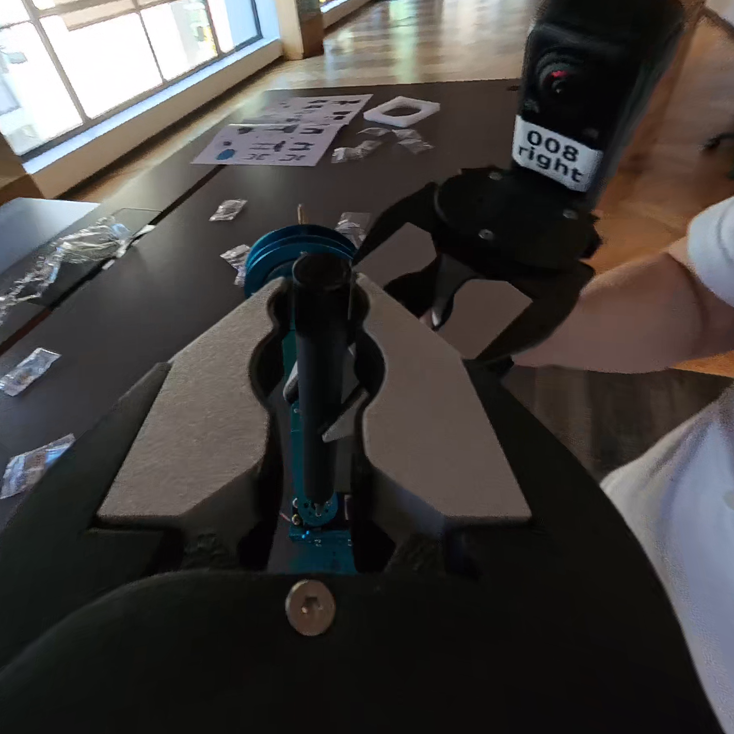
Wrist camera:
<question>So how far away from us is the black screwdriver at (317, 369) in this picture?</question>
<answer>14.0 centimeters from the camera.</answer>
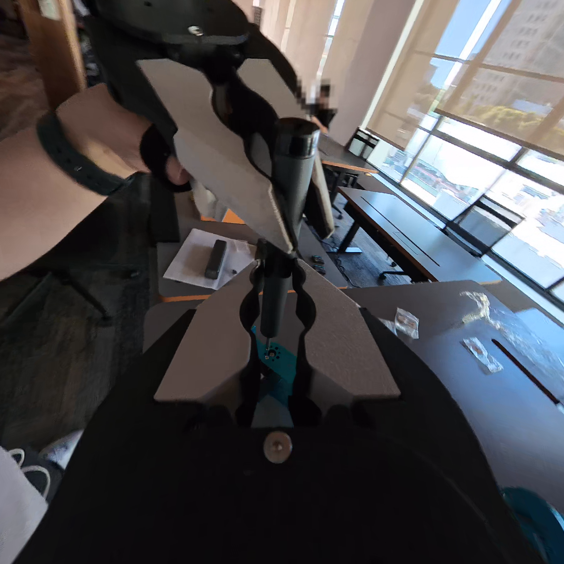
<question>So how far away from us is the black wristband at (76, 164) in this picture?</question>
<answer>17.1 centimeters from the camera.</answer>
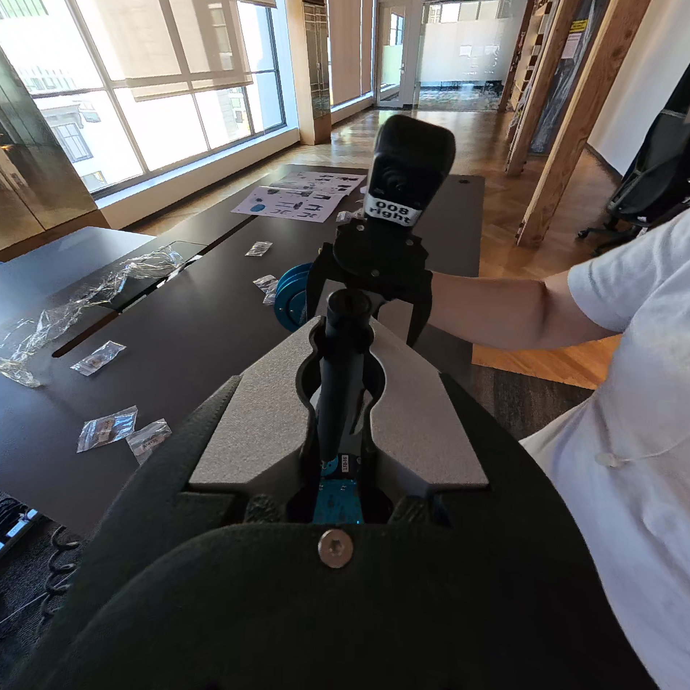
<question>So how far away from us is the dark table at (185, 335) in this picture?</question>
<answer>46.8 centimeters from the camera.</answer>
